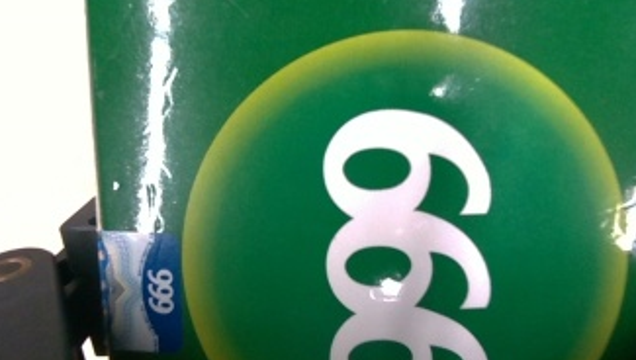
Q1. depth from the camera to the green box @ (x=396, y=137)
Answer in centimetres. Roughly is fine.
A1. 6 centimetres.

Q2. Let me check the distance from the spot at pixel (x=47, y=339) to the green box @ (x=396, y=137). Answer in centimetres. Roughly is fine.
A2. Roughly 5 centimetres.

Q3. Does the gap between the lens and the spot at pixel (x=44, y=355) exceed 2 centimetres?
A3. yes

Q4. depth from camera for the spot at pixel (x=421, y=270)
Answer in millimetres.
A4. It's roughly 66 millimetres from the lens.

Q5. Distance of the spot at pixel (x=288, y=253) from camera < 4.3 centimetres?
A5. no

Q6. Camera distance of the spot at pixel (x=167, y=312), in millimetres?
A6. Depth: 70 millimetres.

